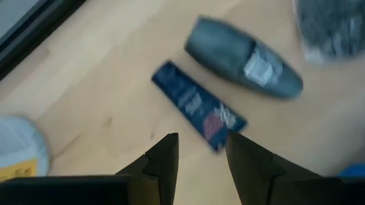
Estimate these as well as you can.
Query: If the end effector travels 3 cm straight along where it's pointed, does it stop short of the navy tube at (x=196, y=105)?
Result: Yep
